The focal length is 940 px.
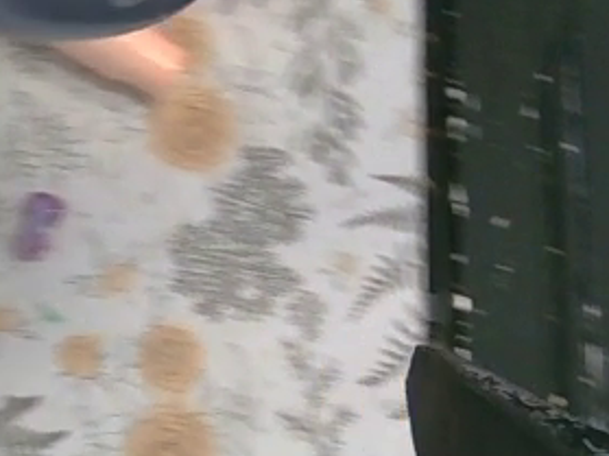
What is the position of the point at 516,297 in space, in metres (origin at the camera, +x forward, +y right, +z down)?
(0.455, 0.095, 0.032)

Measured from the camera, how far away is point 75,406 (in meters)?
0.397

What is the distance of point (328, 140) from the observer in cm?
45.0

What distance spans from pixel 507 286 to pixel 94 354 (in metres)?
0.193

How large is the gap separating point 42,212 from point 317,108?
0.138m

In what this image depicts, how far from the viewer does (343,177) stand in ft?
1.471

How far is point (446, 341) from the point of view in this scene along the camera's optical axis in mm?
444

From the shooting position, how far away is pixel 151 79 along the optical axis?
415mm

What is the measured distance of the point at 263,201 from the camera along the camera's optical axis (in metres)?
0.436

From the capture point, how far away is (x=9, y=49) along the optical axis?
42.2cm

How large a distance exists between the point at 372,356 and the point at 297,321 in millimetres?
37

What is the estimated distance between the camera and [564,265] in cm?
46.3

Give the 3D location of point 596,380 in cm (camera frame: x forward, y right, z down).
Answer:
(45.3, 13.0, 7.0)

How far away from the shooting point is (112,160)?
1.388 feet

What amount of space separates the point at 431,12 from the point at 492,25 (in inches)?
1.19

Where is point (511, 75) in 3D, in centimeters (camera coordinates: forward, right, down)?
(47.7, 9.7, -7.3)

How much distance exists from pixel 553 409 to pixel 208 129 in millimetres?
201
